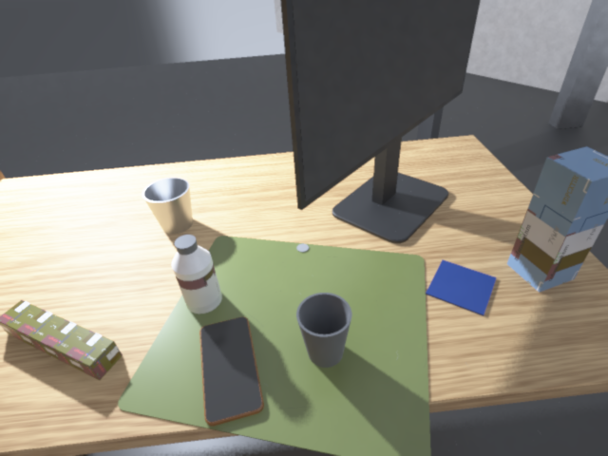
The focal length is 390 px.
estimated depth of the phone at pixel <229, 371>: 20.4 in
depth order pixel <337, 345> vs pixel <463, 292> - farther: pixel <463, 292>
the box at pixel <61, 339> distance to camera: 21.4 in
